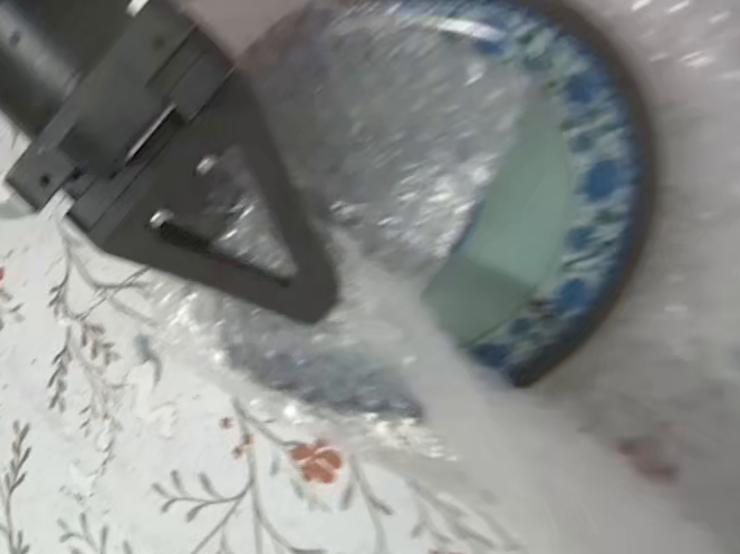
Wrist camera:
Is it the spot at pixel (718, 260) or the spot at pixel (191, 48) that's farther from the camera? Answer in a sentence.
Of the spot at pixel (718, 260) and the spot at pixel (191, 48), the one farther from the camera is the spot at pixel (718, 260).
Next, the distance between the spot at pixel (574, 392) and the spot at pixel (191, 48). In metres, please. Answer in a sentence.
In the real scene, the spot at pixel (574, 392) and the spot at pixel (191, 48) are separated by 0.142 metres, point to point.
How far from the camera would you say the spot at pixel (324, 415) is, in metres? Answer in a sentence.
Along the camera's viewing axis, the spot at pixel (324, 415) is 0.255 metres out.
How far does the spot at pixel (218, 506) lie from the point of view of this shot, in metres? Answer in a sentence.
From the lens, the spot at pixel (218, 506) is about 0.253 metres away.
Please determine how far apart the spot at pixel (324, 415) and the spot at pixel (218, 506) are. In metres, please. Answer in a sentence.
The spot at pixel (218, 506) lies at a distance from the spot at pixel (324, 415) of about 0.046 metres.
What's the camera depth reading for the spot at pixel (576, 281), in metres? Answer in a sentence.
The camera's distance to the spot at pixel (576, 281) comes out to 0.255 metres.
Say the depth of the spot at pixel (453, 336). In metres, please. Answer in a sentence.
From the look of it, the spot at pixel (453, 336) is 0.257 metres from the camera.
